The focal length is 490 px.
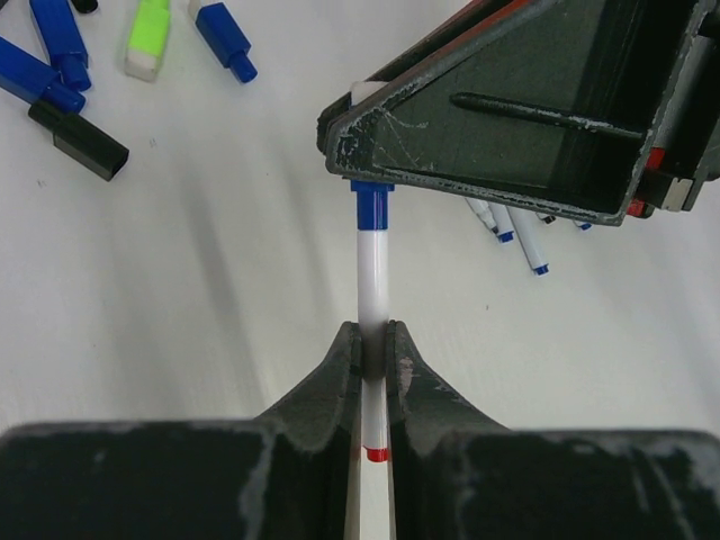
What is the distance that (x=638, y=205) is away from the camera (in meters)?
0.135

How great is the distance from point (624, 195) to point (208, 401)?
0.161m

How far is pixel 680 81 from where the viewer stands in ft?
0.390

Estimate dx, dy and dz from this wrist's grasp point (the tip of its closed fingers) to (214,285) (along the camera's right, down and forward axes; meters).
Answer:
(-0.065, -0.013, 0.054)

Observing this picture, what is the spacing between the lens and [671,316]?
14.08 inches

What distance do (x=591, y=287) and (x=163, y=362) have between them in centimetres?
26.7

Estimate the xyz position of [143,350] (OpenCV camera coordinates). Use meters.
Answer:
(-0.081, 0.030, 0.185)

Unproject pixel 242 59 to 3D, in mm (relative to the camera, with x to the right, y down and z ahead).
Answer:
(-53, -95, 222)

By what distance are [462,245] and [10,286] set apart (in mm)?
206

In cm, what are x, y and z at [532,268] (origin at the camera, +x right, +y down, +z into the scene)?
(10.6, -0.1, 29.3)

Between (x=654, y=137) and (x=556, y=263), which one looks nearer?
(x=654, y=137)

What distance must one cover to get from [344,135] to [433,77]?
26 millimetres

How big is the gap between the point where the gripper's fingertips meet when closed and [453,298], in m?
0.121

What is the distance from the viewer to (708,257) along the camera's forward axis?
407 mm

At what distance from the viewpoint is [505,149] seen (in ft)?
0.422

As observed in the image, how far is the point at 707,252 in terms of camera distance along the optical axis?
0.407 m

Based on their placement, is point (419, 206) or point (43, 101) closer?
point (43, 101)

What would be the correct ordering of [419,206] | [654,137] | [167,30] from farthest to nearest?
1. [419,206]
2. [167,30]
3. [654,137]

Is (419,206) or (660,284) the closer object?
(419,206)

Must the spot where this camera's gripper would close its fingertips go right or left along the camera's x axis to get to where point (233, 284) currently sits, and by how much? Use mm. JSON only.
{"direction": "left", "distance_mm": 58}

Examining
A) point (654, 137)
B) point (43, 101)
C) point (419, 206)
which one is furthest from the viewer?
point (419, 206)

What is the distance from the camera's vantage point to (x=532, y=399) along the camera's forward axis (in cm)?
27.2

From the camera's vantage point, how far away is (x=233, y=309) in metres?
0.204

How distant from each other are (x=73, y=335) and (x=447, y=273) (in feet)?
0.569

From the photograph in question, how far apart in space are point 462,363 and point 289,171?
132 millimetres

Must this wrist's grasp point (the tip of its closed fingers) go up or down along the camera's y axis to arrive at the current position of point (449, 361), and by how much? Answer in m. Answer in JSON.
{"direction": "down", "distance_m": 0.029}

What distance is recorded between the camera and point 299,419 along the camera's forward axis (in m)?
0.078
